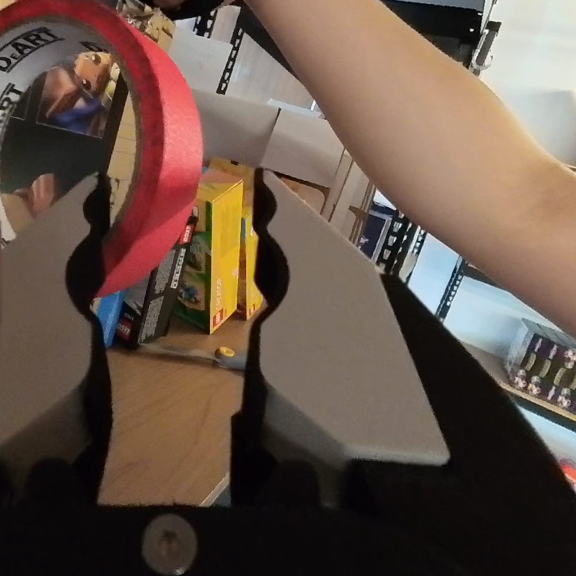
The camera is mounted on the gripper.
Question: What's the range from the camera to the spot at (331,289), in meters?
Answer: 0.094 m

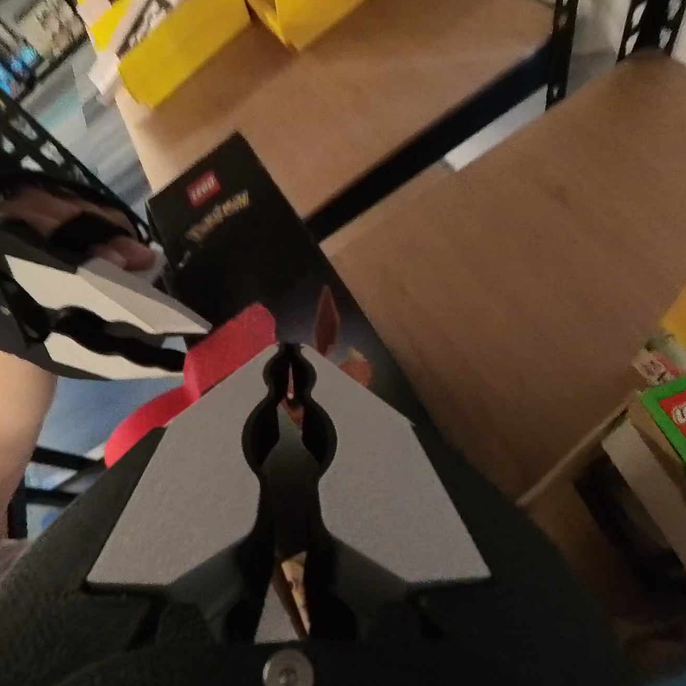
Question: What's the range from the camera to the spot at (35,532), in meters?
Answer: 1.966 m

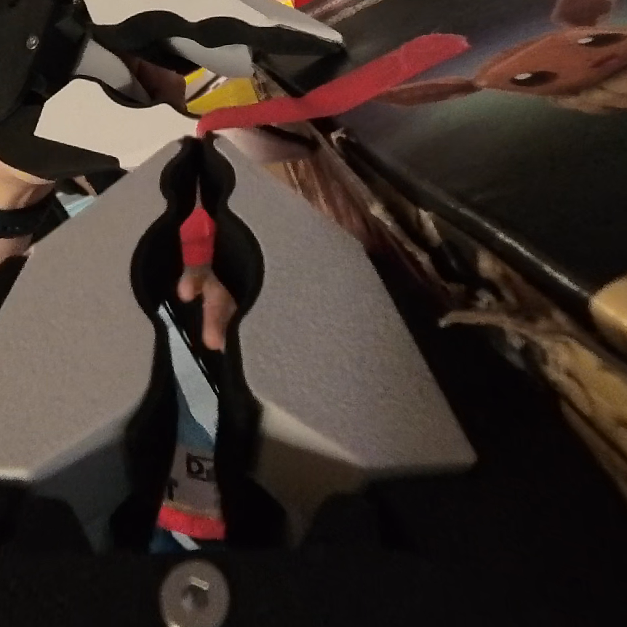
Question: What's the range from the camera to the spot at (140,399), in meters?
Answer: 0.073 m

